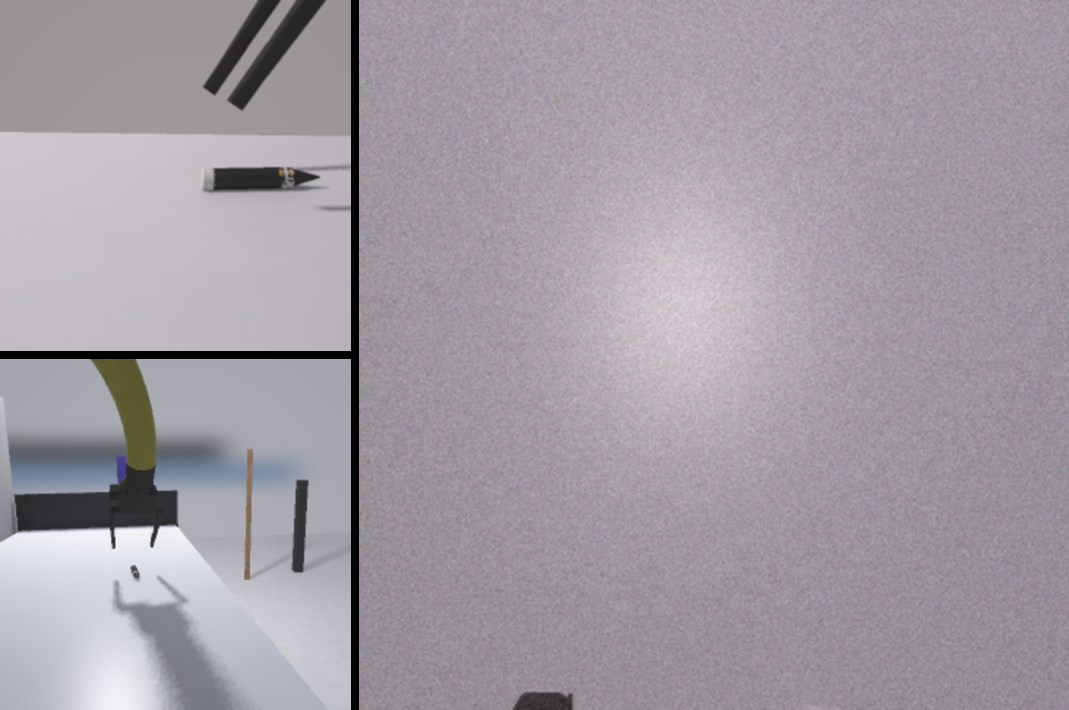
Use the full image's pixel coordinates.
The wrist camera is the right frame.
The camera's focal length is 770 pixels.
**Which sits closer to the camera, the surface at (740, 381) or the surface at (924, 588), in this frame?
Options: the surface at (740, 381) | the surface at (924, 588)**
the surface at (924, 588)

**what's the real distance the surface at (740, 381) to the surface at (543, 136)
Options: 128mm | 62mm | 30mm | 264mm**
128mm

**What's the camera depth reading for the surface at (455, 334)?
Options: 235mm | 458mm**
235mm

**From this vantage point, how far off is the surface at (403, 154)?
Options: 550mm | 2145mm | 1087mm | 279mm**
279mm

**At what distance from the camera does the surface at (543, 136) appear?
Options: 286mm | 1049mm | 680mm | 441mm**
286mm

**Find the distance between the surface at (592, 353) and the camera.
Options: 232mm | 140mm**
232mm

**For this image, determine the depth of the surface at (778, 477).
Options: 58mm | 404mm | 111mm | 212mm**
212mm

